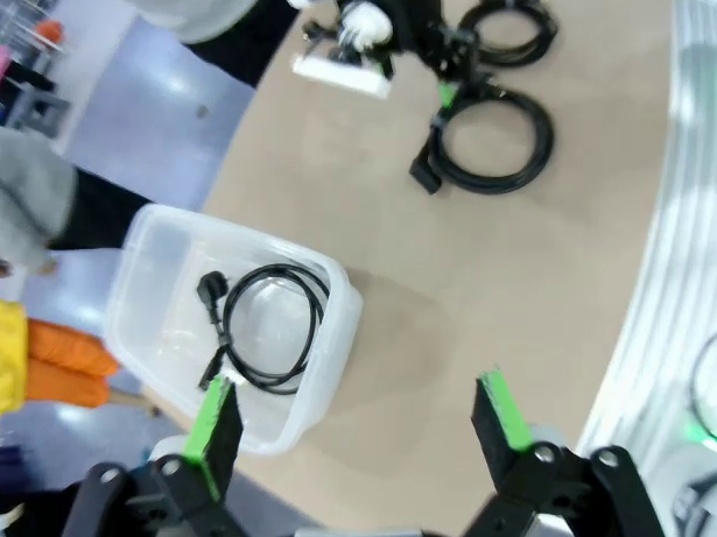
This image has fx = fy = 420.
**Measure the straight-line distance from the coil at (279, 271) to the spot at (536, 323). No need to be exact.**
31 centimetres

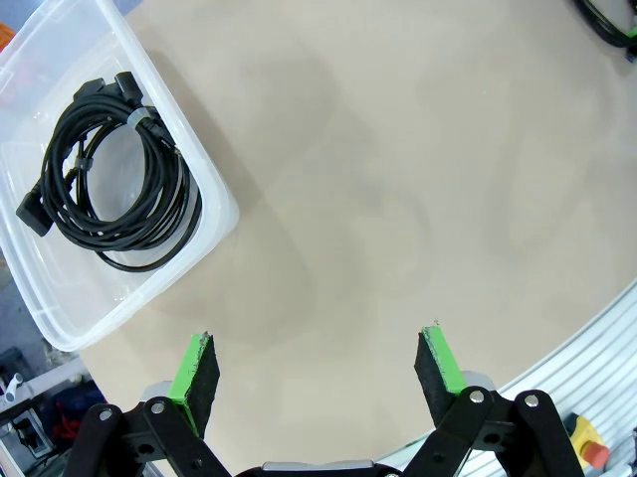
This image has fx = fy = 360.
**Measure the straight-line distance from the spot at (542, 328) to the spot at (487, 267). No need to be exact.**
9 centimetres

